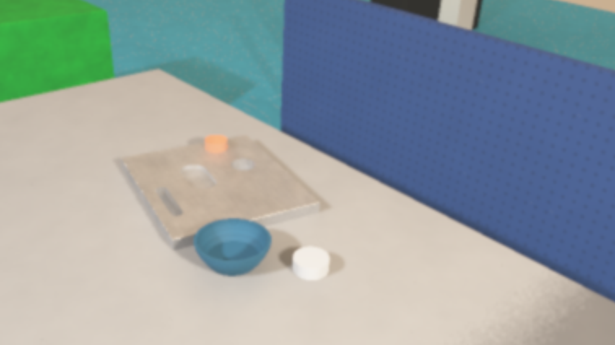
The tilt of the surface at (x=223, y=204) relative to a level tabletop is 0 deg.
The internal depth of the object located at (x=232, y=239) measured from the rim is 2.1 cm.
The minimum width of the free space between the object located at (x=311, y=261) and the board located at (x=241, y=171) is 7.2 cm.
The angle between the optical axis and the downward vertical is 62 deg.
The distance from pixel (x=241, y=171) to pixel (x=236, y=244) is 14.9 cm.
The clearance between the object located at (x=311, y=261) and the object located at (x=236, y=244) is 2.5 cm.
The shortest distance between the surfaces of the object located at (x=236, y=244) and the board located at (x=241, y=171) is 0.9 cm.
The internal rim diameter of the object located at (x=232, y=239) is 7.2 cm.
